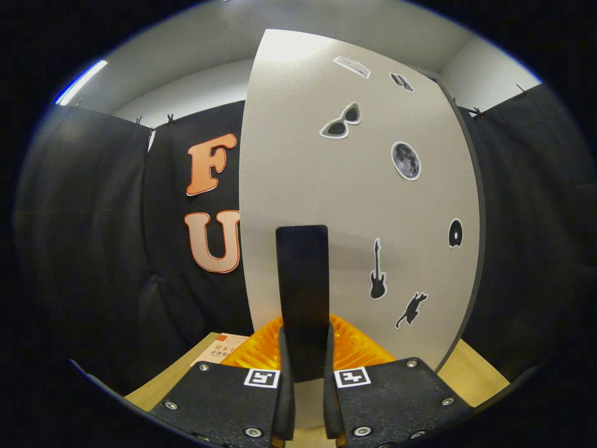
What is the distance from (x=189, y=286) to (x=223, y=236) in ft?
1.081

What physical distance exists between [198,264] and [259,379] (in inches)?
33.14

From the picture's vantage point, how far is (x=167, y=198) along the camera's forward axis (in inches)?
32.32

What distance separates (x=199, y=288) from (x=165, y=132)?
992mm

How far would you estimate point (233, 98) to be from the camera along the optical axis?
2.854ft

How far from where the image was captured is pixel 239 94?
87.2 centimetres

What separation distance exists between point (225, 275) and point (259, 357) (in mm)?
752

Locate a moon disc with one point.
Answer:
(406,160)

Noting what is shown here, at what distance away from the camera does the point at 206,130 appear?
2.719 ft

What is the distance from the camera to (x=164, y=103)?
953mm

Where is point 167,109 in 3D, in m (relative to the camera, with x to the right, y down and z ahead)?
(-0.877, -0.889, 0.933)

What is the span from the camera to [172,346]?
2.399 feet

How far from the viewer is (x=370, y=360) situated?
0.071 m

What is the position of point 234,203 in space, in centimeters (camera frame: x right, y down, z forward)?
(-24.8, -9.4, 76.3)

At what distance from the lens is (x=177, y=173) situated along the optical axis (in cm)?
82.5

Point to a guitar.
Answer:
(376, 275)
